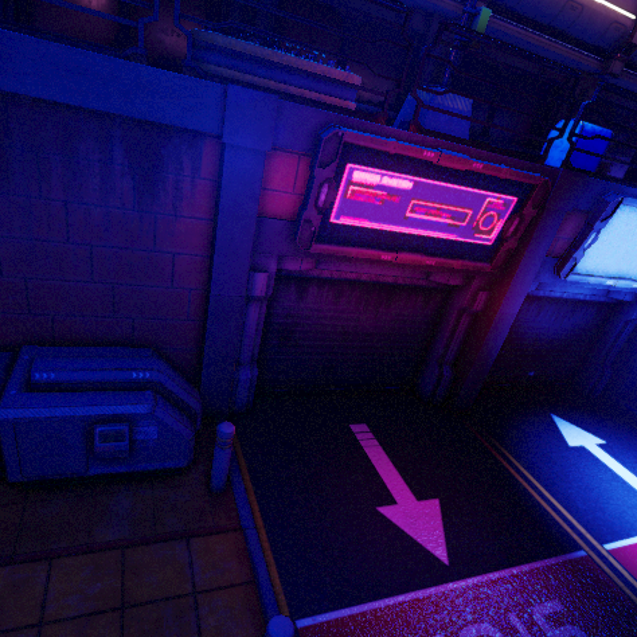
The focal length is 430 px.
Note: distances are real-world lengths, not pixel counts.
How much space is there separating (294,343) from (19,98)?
5.07 metres

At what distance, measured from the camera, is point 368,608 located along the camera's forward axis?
4.72 m

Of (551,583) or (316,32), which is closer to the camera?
(551,583)

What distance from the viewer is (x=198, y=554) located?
15.3 ft

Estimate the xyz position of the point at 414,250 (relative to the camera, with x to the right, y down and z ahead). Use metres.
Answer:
(1.48, -1.00, 6.80)

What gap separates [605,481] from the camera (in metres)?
8.01

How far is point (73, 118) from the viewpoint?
16.0ft

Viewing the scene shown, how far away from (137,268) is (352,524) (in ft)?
15.1

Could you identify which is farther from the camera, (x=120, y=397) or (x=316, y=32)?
(x=316, y=32)

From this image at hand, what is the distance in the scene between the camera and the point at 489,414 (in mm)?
9338

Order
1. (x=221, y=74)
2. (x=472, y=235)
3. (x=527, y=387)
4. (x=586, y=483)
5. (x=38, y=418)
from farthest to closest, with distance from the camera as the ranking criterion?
(x=527, y=387) > (x=586, y=483) > (x=472, y=235) > (x=221, y=74) > (x=38, y=418)

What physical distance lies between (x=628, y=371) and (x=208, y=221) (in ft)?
35.5

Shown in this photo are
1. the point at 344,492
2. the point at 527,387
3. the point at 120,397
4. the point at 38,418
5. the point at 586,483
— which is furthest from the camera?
the point at 527,387

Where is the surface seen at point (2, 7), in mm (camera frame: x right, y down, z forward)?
(-5886, -5711, 8479)

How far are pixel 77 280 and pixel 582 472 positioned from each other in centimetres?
927

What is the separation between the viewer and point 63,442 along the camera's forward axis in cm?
470

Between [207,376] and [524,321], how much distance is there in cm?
724

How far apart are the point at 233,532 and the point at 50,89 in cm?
520

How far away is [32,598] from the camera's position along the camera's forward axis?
152 inches

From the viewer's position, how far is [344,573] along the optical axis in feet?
16.6

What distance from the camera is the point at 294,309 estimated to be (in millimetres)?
7641

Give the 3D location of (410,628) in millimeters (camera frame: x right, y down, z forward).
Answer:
(1055, 3557, 4613)

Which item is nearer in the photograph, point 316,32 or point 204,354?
point 204,354
